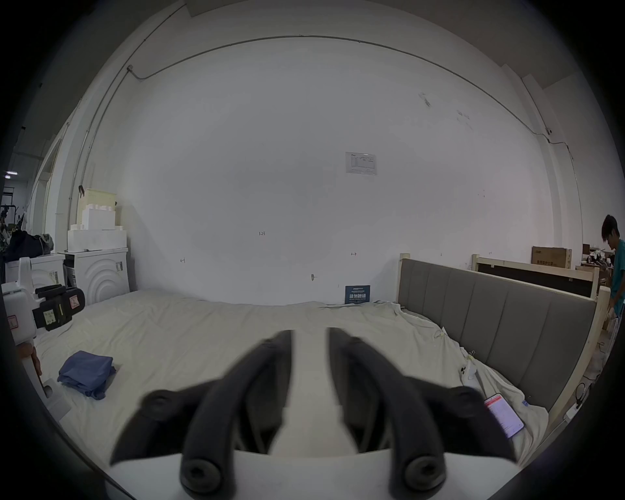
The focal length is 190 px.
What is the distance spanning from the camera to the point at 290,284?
1203 mm

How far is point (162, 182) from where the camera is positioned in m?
1.117

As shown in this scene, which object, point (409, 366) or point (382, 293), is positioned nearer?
point (409, 366)

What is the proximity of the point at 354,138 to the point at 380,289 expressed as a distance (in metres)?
1.101

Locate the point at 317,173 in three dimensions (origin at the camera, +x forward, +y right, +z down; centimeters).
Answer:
(117.3, 2.8, -52.0)

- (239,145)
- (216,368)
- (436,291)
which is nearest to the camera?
(216,368)

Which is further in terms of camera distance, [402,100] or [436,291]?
[402,100]

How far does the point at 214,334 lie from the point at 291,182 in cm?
99.4

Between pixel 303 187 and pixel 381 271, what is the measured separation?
0.777m

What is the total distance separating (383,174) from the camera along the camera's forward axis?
1192 mm

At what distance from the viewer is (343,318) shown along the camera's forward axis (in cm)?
92.5

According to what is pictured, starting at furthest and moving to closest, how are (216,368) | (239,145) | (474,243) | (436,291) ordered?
(474,243) > (239,145) > (436,291) > (216,368)

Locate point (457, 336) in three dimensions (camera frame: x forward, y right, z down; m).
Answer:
(0.523, 0.561, 0.334)

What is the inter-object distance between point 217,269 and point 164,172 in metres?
0.950

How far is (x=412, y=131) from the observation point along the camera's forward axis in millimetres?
1179

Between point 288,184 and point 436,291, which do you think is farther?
point 288,184

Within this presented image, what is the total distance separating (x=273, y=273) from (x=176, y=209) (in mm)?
904

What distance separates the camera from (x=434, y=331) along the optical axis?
2.058 feet

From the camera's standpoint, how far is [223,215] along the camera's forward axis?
1.161m

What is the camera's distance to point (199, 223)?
3.793 feet

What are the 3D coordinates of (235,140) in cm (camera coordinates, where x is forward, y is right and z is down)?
(112.7, -57.1, -81.1)

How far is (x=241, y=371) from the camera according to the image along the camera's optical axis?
62 mm

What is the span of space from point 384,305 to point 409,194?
0.808 meters
